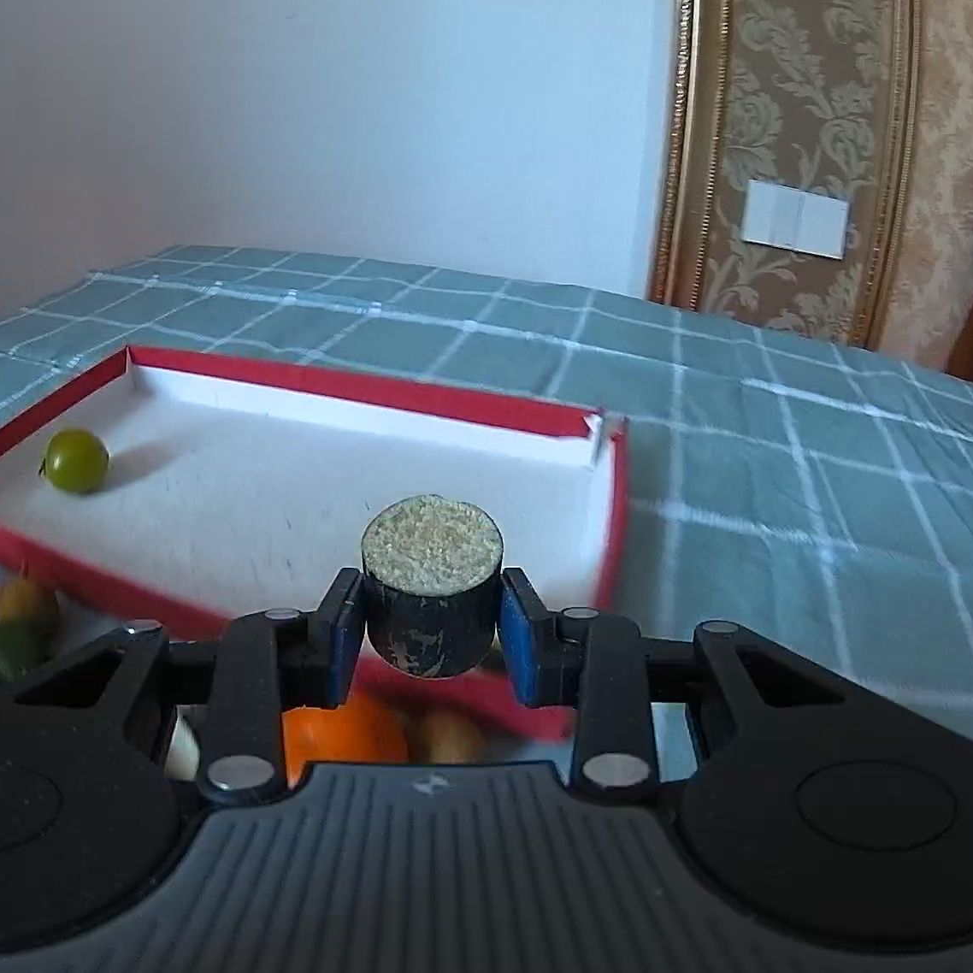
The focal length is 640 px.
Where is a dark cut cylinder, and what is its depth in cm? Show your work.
Location: (428, 554)
Opposite edges: (432, 495), (432, 677)
Size in pixels = 677 - 495 = 182 px
True size ≈ 3.7 cm
Distance = focal length × true size / size in pixels = 640 × 3.7 / 182 = 13.0 cm
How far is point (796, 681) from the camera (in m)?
0.072
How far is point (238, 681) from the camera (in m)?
0.074
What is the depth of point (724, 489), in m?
0.347
